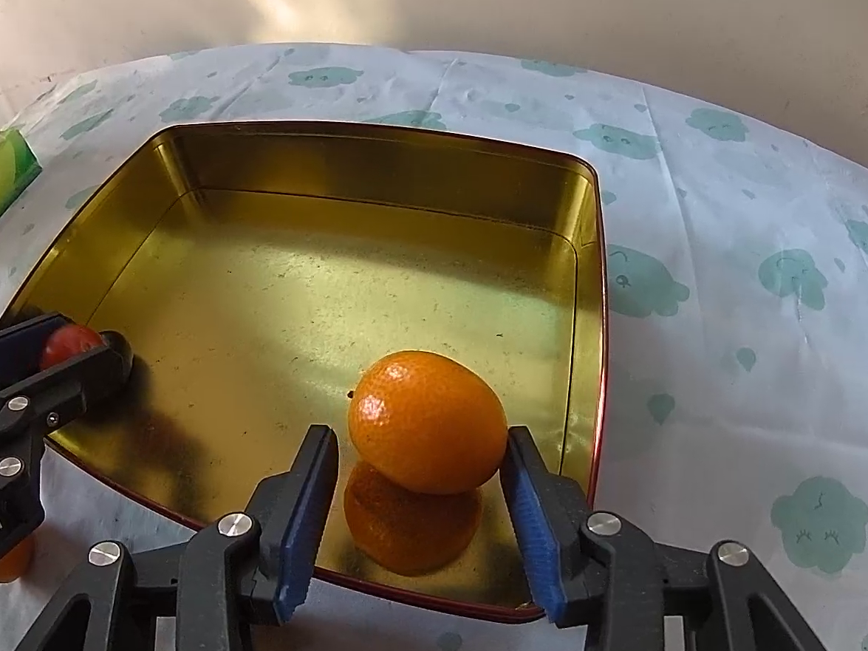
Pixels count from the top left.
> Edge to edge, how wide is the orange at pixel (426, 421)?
0.040 m.
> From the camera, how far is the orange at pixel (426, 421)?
0.101 m.
